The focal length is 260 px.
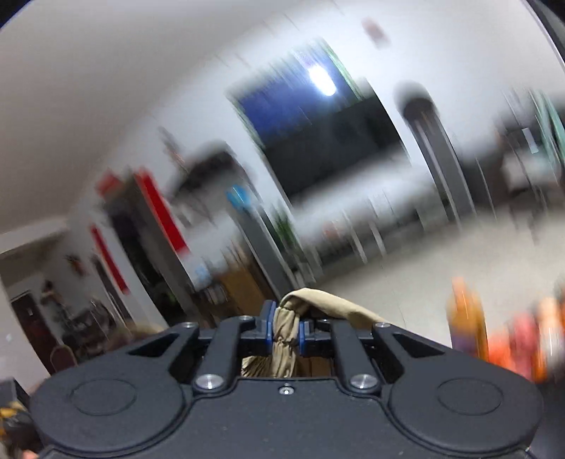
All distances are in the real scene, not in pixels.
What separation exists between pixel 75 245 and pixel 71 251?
21.1 cm

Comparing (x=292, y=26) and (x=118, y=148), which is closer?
(x=292, y=26)

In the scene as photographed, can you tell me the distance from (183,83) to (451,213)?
3080mm

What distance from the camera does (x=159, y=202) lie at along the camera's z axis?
9.095 ft

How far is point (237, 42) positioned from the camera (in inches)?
84.88

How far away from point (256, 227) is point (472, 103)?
2460 millimetres

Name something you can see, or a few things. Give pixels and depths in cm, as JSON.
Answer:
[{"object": "television", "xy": [339, 148], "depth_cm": 226.6}, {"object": "orange bottle", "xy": [466, 314], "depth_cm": 41.9}]

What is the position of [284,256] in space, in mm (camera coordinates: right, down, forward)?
(-42, 121, 2449)

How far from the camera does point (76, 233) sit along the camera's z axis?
3183 mm

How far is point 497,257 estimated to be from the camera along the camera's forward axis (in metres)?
1.37

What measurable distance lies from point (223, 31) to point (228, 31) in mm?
58

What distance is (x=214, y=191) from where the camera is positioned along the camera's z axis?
2.54 meters

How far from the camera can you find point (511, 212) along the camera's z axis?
5.554 feet

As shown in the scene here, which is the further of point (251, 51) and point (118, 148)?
point (118, 148)

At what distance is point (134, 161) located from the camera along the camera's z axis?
2.72 m

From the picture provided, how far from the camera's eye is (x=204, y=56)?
215.3 centimetres

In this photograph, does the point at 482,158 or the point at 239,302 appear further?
the point at 239,302

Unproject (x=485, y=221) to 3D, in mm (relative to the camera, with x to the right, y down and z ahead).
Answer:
(1761, -197, 1876)
